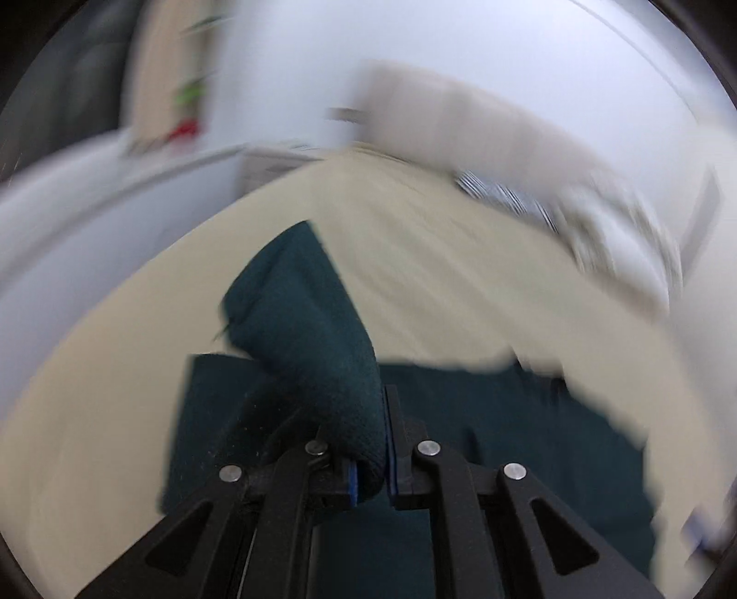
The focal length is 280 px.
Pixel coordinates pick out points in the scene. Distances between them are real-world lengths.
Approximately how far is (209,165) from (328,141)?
1061 millimetres

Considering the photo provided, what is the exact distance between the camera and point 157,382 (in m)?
0.194

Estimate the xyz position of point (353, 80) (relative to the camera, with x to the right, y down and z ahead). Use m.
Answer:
(-0.118, -1.812, 1.599)

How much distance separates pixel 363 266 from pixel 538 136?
6.119ft

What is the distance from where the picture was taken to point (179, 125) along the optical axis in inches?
64.14

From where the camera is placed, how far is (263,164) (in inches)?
65.09

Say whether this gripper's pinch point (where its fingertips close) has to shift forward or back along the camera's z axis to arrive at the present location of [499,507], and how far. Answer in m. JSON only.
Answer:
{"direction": "back", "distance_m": 0.072}

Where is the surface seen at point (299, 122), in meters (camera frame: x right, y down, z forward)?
(-0.546, -1.511, 1.771)

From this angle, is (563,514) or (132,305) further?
(132,305)

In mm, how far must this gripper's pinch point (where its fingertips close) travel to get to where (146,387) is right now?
206

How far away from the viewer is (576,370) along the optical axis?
1.187ft

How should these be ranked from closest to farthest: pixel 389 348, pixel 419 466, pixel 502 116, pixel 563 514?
pixel 563 514 < pixel 419 466 < pixel 389 348 < pixel 502 116

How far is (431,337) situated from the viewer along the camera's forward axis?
1.118ft

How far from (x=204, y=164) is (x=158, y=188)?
366 mm

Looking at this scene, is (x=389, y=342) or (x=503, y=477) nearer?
(x=503, y=477)

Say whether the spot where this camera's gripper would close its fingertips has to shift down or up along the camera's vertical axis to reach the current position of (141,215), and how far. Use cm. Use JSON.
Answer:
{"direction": "up", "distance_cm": 48.9}

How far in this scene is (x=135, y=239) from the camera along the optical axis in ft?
2.991

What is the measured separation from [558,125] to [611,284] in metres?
1.321

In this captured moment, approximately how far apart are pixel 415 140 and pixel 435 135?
0.494 feet

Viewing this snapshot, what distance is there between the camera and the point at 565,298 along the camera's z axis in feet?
1.877

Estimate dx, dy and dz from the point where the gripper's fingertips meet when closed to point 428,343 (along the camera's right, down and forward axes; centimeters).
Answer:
(7.0, -0.4, 19.9)

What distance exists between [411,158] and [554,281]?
1.499m

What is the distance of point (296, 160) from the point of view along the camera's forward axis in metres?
1.608

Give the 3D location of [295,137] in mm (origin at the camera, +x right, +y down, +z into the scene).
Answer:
(-580, -1422, 1851)

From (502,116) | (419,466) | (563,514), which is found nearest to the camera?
(563,514)

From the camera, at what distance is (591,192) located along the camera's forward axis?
1.146m

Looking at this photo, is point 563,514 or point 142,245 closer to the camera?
point 563,514
